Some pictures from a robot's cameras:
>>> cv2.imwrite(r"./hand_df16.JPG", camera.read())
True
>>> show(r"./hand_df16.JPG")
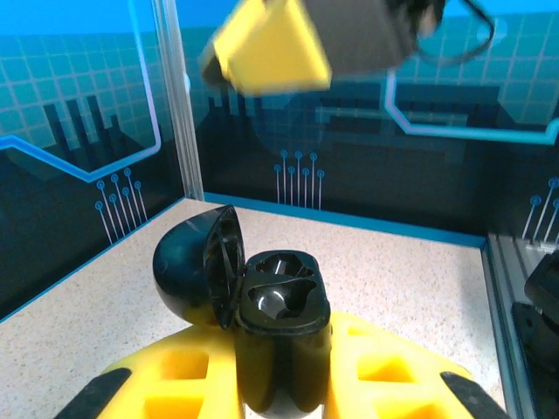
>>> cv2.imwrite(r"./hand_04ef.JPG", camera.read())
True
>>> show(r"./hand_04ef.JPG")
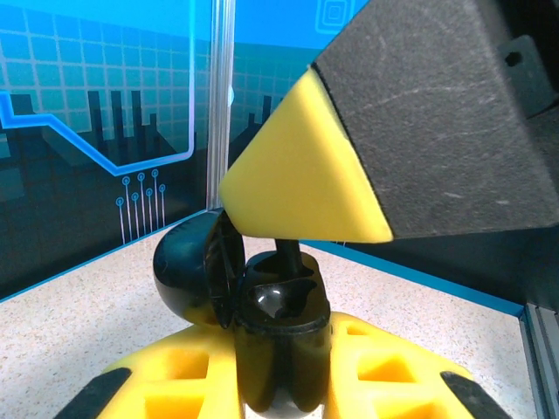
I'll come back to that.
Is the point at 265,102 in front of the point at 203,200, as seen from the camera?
yes
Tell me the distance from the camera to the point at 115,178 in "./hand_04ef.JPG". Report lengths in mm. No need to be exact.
650
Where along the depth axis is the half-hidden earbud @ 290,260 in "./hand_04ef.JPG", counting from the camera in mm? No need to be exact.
85
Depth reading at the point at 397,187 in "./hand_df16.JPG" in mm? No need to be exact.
735
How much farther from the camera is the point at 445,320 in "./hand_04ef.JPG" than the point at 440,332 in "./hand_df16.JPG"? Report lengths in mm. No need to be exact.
84
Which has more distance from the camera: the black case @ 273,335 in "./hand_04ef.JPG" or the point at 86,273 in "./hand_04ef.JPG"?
point at 86,273 in "./hand_04ef.JPG"
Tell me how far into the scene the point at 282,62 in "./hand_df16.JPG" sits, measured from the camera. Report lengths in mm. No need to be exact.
131
